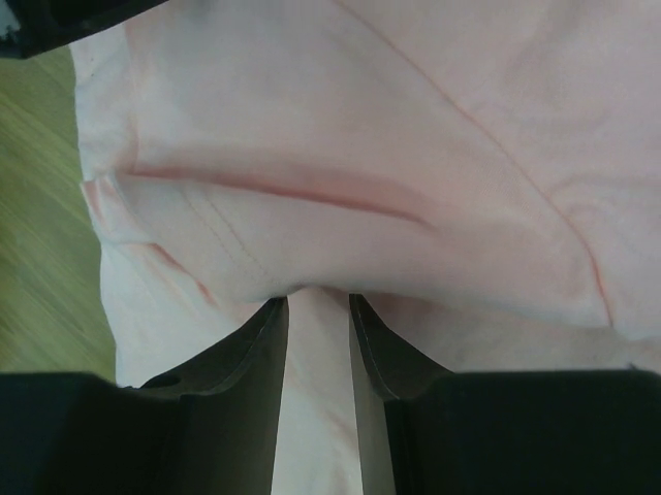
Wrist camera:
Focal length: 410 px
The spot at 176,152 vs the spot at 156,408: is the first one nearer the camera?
no
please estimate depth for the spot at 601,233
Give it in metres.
0.11 m
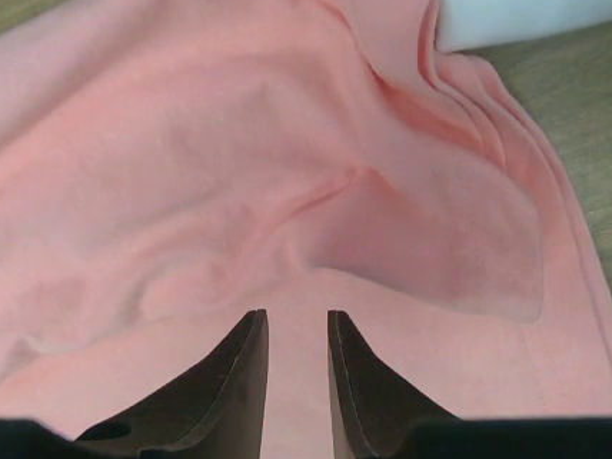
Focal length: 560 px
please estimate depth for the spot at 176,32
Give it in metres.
0.17 m
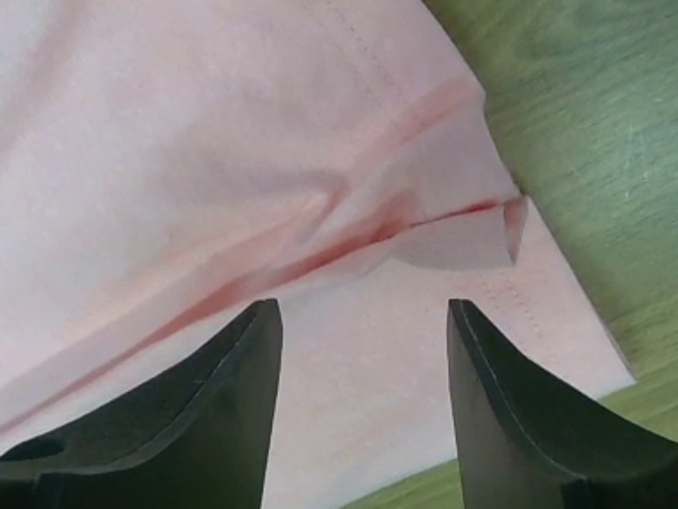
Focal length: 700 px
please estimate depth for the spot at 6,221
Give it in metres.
0.23 m
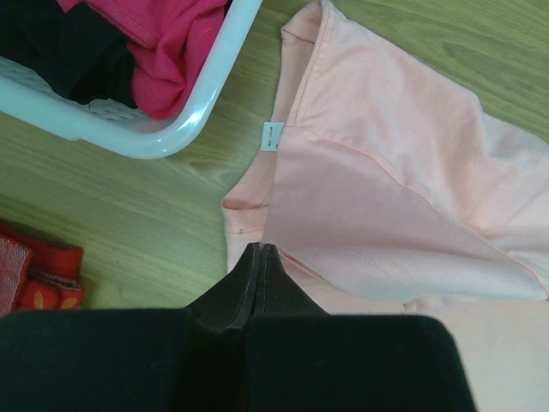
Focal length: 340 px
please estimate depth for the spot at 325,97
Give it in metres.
0.28 m
